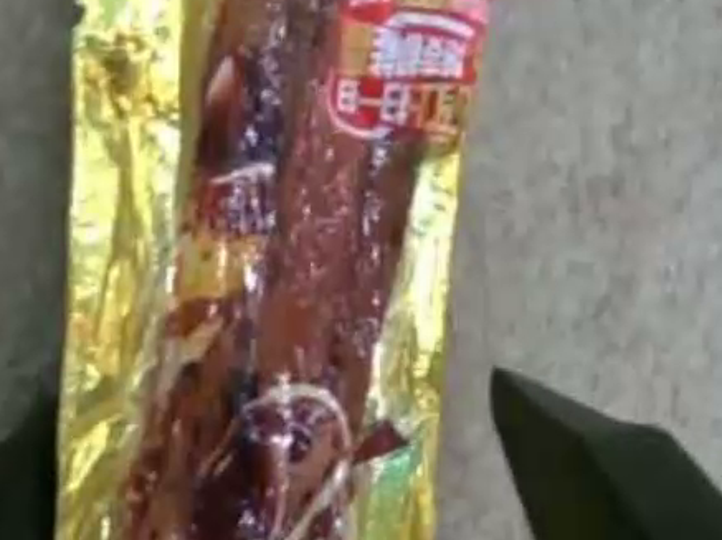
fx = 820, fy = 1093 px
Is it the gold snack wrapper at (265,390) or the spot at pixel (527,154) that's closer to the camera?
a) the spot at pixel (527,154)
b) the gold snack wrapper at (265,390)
b) the gold snack wrapper at (265,390)

